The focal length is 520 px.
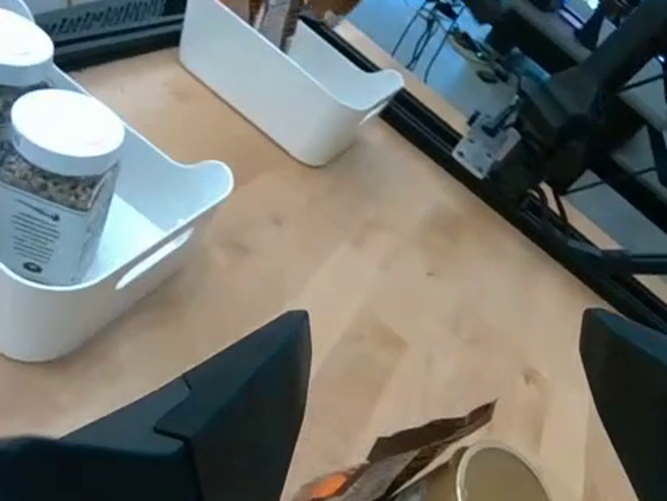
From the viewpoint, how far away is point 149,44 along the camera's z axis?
1.622 feet

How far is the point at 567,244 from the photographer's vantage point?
615mm

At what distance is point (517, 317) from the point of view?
1.672ft

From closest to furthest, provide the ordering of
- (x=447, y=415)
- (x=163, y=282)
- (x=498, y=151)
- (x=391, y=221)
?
(x=163, y=282), (x=447, y=415), (x=391, y=221), (x=498, y=151)

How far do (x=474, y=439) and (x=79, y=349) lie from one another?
273 mm

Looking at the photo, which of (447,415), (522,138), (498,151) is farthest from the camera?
(498,151)

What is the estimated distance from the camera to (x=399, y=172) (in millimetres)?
579

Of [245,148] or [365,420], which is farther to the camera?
[245,148]

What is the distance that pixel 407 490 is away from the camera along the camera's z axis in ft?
0.855

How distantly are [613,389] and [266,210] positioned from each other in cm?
37.4

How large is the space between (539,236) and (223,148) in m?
0.392

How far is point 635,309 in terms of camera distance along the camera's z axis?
24.31 inches

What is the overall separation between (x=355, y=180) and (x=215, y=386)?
0.467 metres

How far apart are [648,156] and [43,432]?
3.137ft

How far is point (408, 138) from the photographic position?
638 mm

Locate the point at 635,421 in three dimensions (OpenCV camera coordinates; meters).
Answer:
(0.049, 0.028, 0.079)

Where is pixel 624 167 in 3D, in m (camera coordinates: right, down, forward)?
(0.496, -0.142, 0.830)

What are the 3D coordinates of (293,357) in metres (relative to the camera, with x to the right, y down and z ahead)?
(-0.007, 0.019, 0.096)

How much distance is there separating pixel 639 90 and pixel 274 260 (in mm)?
759

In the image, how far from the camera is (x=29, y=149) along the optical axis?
0.235 metres

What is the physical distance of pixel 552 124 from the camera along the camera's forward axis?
54.1cm

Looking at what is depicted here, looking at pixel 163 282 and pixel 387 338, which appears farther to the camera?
pixel 387 338

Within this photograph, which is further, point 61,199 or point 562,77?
point 562,77
